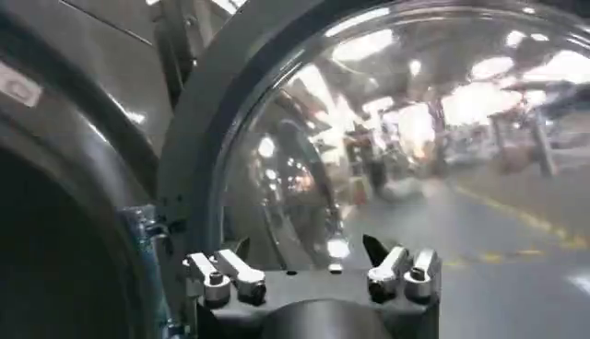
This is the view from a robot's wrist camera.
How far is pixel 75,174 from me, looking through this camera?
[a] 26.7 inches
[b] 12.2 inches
b
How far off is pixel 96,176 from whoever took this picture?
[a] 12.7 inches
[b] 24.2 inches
a
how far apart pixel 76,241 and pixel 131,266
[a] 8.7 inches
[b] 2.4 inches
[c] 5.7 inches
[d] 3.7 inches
b
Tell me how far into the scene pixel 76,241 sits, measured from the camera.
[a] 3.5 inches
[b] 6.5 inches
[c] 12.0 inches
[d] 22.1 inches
c
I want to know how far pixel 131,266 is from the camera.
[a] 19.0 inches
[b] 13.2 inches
b
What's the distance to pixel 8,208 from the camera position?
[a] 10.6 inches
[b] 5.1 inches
a
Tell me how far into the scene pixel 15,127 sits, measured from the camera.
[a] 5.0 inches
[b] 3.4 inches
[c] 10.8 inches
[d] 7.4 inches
c
